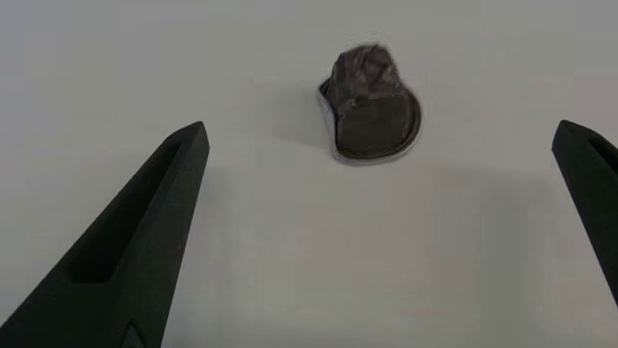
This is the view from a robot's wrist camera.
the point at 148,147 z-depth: 16cm
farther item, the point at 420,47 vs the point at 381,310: the point at 420,47
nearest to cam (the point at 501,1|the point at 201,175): the point at 201,175
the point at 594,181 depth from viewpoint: 10cm
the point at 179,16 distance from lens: 18cm
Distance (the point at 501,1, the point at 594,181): 11cm
